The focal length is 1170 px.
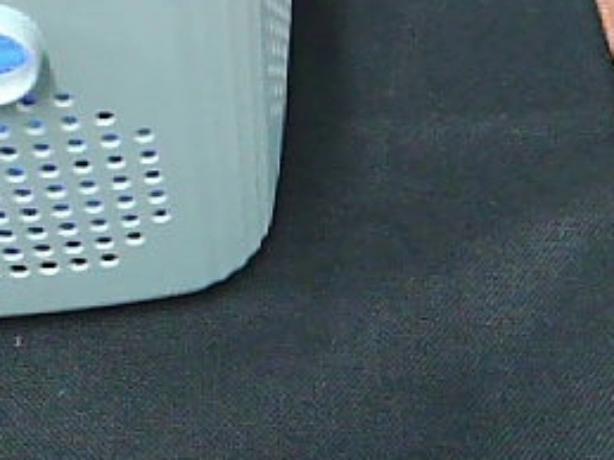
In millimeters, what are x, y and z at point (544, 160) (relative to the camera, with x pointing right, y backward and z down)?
(93, -464, -28)

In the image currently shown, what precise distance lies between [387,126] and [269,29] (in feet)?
0.361

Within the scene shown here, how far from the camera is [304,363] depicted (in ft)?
1.346

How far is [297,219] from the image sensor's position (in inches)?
17.72

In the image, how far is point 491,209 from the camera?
17.67 inches

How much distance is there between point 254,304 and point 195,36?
13.3 cm

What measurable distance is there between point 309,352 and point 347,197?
7.2 centimetres

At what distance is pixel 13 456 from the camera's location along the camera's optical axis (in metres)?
0.392

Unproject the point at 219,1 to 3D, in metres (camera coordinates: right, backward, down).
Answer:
(-0.024, -0.318, -0.063)

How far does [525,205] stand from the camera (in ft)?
1.476

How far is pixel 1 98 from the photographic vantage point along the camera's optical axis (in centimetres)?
31.6

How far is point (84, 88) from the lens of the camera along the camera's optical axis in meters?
0.326

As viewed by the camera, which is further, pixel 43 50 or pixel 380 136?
pixel 380 136

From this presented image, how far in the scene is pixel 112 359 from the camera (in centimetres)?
41.4

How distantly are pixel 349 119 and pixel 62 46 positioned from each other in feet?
0.621

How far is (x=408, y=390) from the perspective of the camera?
402mm

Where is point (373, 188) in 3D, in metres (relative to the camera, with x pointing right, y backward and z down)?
(0.026, -0.458, -0.016)

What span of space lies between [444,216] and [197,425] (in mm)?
125

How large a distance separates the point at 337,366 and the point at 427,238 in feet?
0.214

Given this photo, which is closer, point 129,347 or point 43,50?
point 43,50

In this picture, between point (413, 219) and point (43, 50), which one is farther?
point (413, 219)
